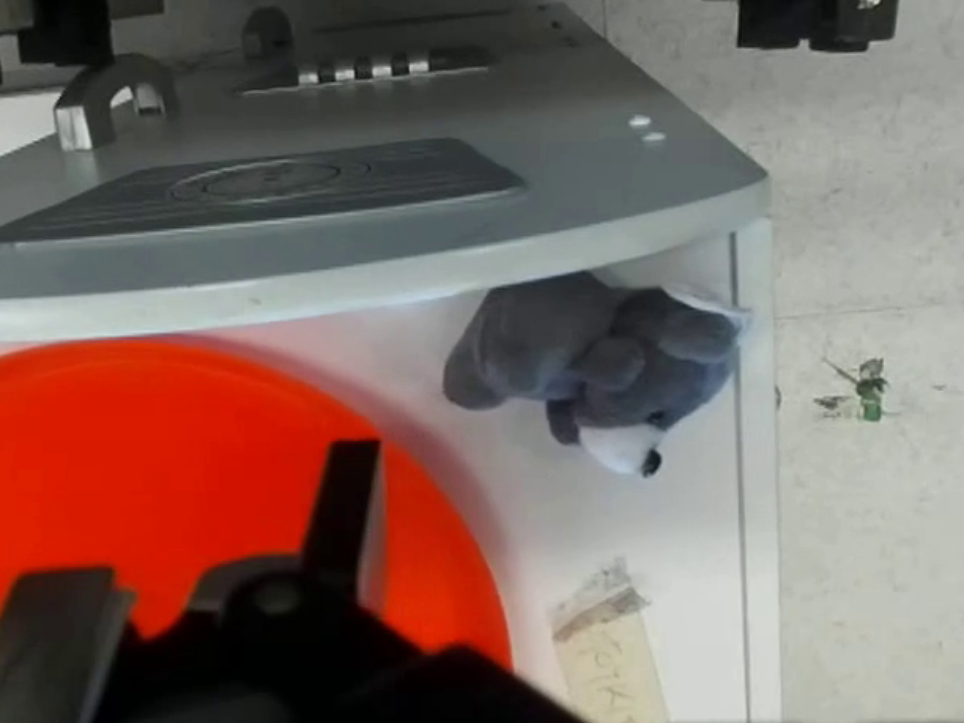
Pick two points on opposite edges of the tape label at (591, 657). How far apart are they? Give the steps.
Real size ≈ 2.5 cm
Opposite edges: (558, 664), (650, 646)
Apparent size = sqrt((650 - 558)^2 + (664 - 646)^2) = 94 px
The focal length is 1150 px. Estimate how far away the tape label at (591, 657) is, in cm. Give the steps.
Distance = focal length * real size / apparent size = 1150 * 2.5 / 94 = 30.6 cm
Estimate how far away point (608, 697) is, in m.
0.315
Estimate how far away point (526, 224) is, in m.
0.242
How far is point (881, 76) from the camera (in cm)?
104.5
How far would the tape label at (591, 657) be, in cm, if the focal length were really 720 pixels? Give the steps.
Distance = focal length * real size / apparent size = 720 * 2.5 / 94 = 19.1 cm
